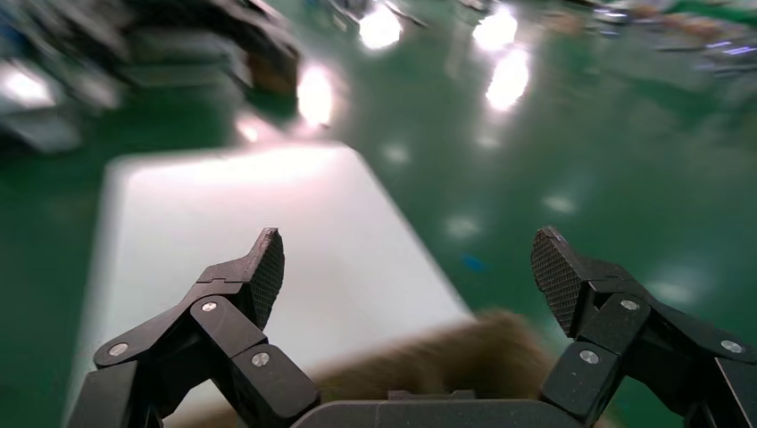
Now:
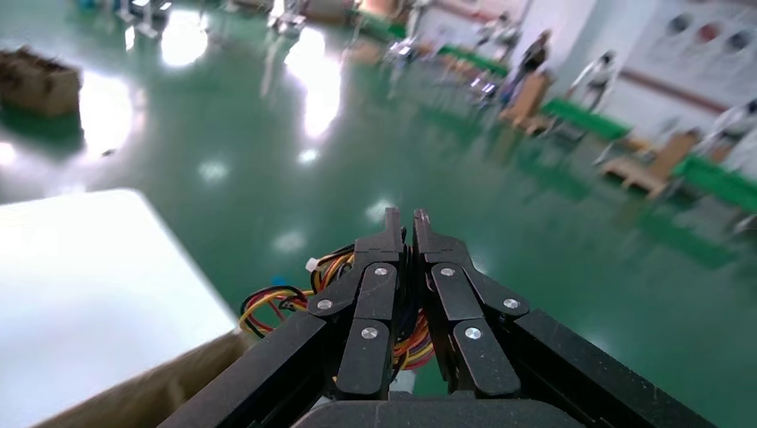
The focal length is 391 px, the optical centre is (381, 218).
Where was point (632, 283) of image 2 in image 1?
out of view
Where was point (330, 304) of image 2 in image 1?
on the gripper
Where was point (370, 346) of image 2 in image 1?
on the gripper
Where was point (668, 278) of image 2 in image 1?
out of view
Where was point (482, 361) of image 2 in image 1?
on the gripper
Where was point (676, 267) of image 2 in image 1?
out of view
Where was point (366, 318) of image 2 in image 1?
on the gripper
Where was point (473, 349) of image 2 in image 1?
on the gripper
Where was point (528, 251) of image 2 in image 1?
out of view
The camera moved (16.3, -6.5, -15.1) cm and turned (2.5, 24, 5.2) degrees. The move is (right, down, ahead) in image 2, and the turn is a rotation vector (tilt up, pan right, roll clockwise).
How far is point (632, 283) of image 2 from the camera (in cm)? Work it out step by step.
In image 1: out of view, so can't triangulate
Depth by eye: about 280.9 cm
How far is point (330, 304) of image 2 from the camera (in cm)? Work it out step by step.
In image 1: it moves with the camera, so can't triangulate
Depth by eye: about 9.9 cm
